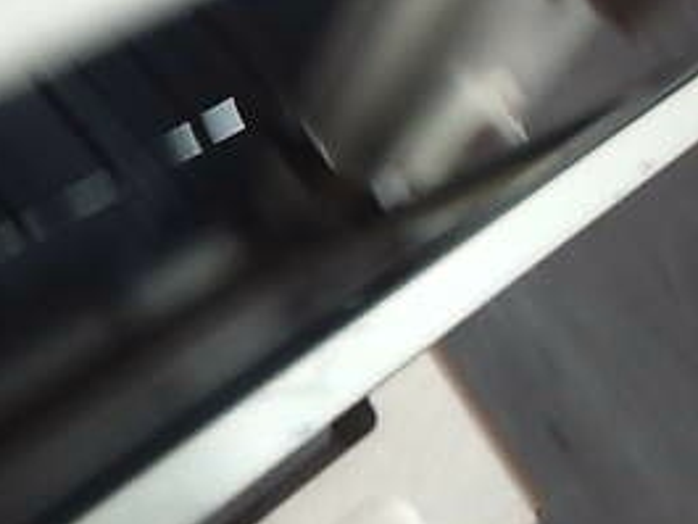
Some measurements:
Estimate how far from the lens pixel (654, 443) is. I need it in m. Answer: approx. 0.363 metres
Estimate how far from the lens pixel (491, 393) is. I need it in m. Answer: approx. 0.354 metres
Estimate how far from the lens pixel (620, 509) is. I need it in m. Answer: approx. 0.349 metres
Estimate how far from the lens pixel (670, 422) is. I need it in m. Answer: approx. 0.368 metres
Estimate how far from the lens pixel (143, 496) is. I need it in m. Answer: approx. 0.113 metres
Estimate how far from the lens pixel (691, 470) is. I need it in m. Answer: approx. 0.362 metres
